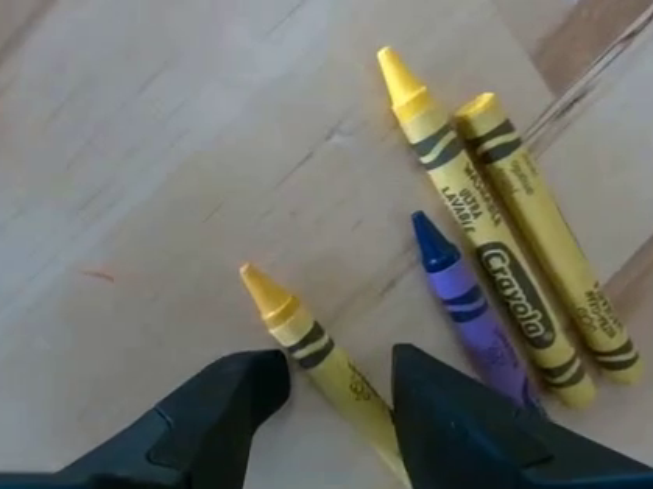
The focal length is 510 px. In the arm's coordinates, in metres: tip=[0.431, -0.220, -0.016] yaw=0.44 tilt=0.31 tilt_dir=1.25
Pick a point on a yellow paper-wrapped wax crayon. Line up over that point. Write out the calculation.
Yellow paper-wrapped wax crayon: at (314, 349)
Going straight down, the gripper lands at: (324, 370)
Offset right in the picture ≈ -0.005 m
Offset up in the picture ≈ 0.007 m
Picture right, in the arm's axes = (cos(yaw), sin(yaw)) = (cos(0.44), sin(0.44)) = (0.905, 0.426)
Picture up, in the arm's axes = (-sin(yaw), cos(yaw)) = (-0.426, 0.905)
Move = offset right × picture right + offset up × picture up = -0.005 × (0.905, 0.426) + 0.007 × (-0.426, 0.905) = (-0.008, 0.004) m
New position = tip + move = (0.431, -0.220) + (-0.008, 0.004) = (0.423, -0.216) m
Distance to move = √((-0.008)² + 0.004²) = 0.009 m
Lined up already (within 0.02 m)? 0.009 < 0.02, so yes
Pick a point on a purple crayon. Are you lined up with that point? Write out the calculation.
Purple crayon: at (469, 312)
Going straight down, the gripper lands at: (324, 370)
Offset right in the picture ≈ 0.028 m
Offset up in the picture ≈ 0.013 m
Picture right, in the arm's axes = (cos(yaw), sin(yaw)) = (cos(0.44), sin(0.44)) = (0.905, 0.426)
Picture up, in the arm's axes = (-sin(yaw), cos(yaw)) = (-0.426, 0.905)
Move = offset right × picture right + offset up × picture up = 0.028 × (0.905, 0.426) + 0.013 × (-0.426, 0.905) = (0.020, 0.024) m
New position = tip + move = (0.431, -0.220) + (0.020, 0.024) = (0.451, -0.196) m
Distance to move = √(0.020² + 0.024²) = 0.031 m
Lined up (within 0.02 m)? 0.031 ≥ 0.02, so no
